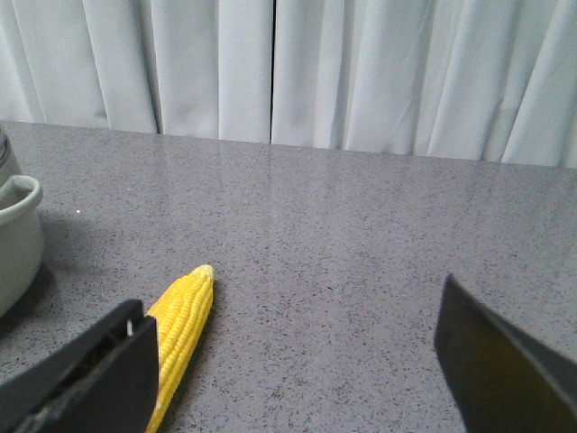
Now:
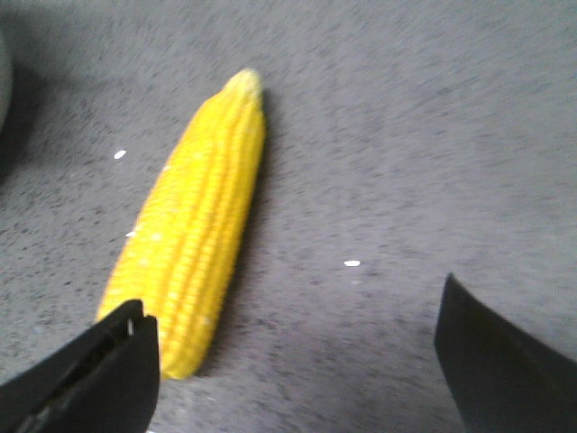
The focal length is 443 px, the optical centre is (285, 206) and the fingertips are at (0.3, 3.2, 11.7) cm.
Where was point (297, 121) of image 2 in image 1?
[234, 300]
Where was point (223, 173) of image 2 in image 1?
[185, 317]
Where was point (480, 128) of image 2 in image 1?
[349, 310]
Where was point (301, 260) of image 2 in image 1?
[227, 386]
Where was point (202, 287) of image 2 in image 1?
[161, 383]
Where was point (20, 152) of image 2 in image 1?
[30, 311]
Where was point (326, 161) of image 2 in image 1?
[251, 325]
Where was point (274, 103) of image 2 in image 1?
[221, 288]
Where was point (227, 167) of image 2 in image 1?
[188, 314]
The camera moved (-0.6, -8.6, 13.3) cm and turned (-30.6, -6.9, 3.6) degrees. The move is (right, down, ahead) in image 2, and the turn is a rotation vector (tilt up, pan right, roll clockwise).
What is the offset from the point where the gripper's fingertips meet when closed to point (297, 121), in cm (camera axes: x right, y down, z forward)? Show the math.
Match in image 1: (234, 300)
Lens distortion: small
Without the rotation = (234, 300) rotated by (30.6, 6.9, -3.6) degrees = (286, 58)
Shift in y = 58 - 121 = -63 px
Pixels from centre = 58 - 206 = -148 px
Depth = (focal length * move down - pixels from centre * move ahead) / shift = (443 * (-8.6) - (-148) * 13.3) / (-63) = (-3809.8 - (-1968.4)) / (-63) = -1841.4 / (-63) = 29.2 cm
Right of the camera = (x - centre x) * depth / focal length = (297 - 285) * 29.2 / 443 = 0.8 cm
Down from the camera = (y - centre y) * depth / focal length = (121 - 206) * 29.2 / 443 = -5.6 cm
From the fingertips = (right, down, depth) - fingertips = (0.8, -5.6, 29.2) - (0.3, 3.2, 11.7) = (0.5, -8.8, 17.5) cm
If I closed now, would that point be between the fingertips? no
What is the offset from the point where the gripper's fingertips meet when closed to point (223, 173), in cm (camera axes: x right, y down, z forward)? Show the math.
Match in image 1: (185, 317)
Lens distortion: small
Without the rotation = (185, 317) rotated by (30.6, 6.9, -3.6) degrees = (240, 79)
Shift in y = 79 - 173 = -94 px
Pixels from centre = 79 - 206 = -127 px
Depth = (focal length * move down - pixels from centre * move ahead) / shift = (443 * (-8.6) - (-127) * 13.3) / (-94) = (-3809.8 - (-1689.1)) / (-94) = -2120.7 / (-94) = 22.6 cm
Right of the camera = (x - centre x) * depth / focal length = (223 - 285) * 22.6 / 443 = -3.2 cm
Down from the camera = (y - centre y) * depth / focal length = (173 - 206) * 22.6 / 443 = -1.7 cm
From the fingertips = (right, down, depth) - fingertips = (-3.2, -1.7, 22.6) - (0.3, 3.2, 11.7) = (-3.5, -4.9, 10.9) cm
If I closed now, would that point be between the fingertips? no
